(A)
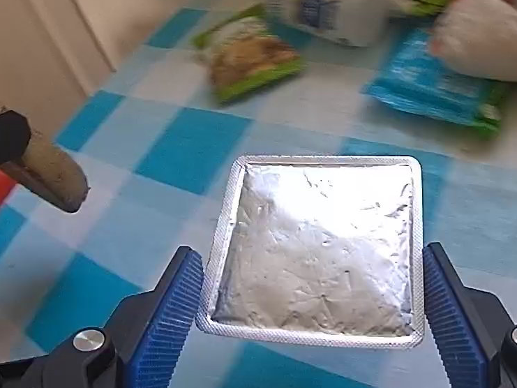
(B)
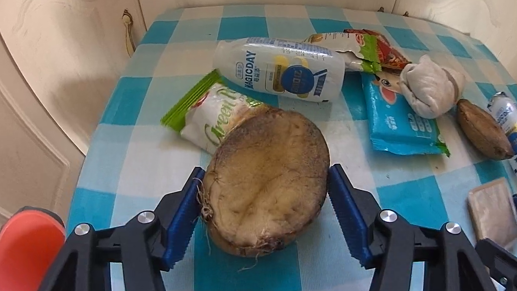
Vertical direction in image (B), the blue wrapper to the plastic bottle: up.
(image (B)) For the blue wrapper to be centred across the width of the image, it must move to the left.
